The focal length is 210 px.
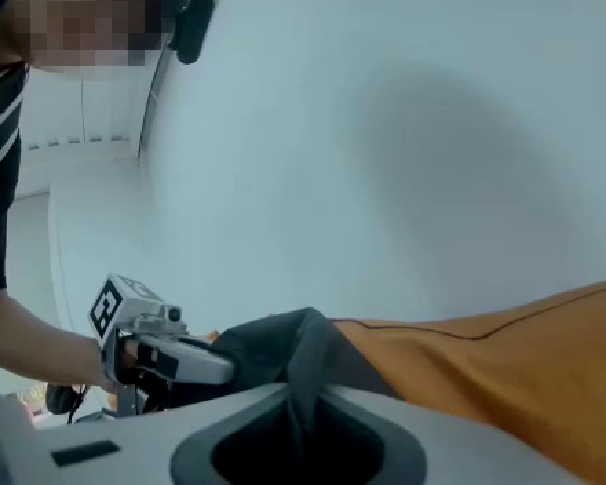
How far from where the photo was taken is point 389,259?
1.119 ft

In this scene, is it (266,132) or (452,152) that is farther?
(266,132)

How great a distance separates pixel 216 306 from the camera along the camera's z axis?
82.7 cm

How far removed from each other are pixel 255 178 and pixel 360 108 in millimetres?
340

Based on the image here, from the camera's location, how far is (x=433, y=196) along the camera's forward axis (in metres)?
0.284

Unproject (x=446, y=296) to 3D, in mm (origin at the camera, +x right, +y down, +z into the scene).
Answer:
(221, 76, 274)

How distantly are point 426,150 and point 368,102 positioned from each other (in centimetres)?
13.8

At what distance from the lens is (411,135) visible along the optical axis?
29.6 cm

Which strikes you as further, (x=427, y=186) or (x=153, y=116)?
(x=153, y=116)

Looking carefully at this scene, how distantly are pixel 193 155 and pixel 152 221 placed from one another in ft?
3.985

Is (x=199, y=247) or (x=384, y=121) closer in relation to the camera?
(x=384, y=121)

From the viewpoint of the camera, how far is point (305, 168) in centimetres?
45.5

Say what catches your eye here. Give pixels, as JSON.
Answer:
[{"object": "backpack", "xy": [303, 372]}]

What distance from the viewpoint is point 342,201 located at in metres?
0.398

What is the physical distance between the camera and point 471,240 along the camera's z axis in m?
0.248

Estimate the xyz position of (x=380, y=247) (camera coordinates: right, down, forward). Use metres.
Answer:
(0.135, 0.006, 0.351)

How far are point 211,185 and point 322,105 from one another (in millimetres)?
564

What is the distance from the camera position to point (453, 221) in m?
0.265
